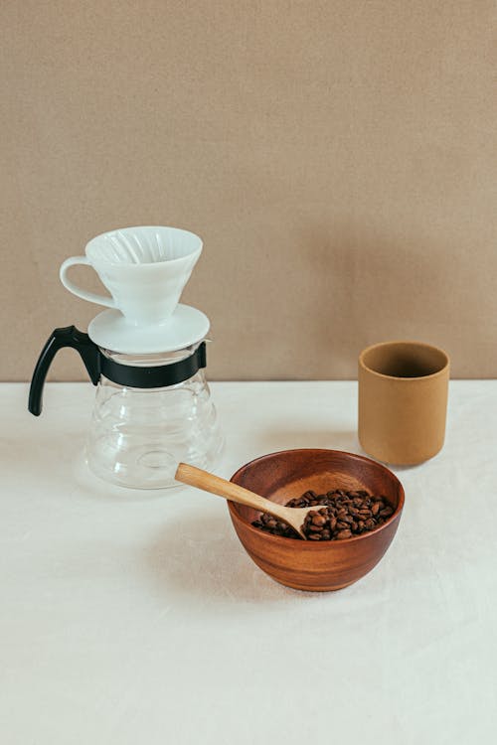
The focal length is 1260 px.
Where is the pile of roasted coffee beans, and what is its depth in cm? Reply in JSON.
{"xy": [332, 516], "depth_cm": 107.2}
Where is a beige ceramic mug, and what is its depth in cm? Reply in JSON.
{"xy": [403, 401], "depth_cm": 117.7}
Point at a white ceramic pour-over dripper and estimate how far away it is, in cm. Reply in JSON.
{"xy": [139, 270], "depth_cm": 109.3}
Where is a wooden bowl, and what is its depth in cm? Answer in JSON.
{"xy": [303, 552], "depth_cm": 100.6}
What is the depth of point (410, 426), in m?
1.186
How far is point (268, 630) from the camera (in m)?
1.012
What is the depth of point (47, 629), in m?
1.021
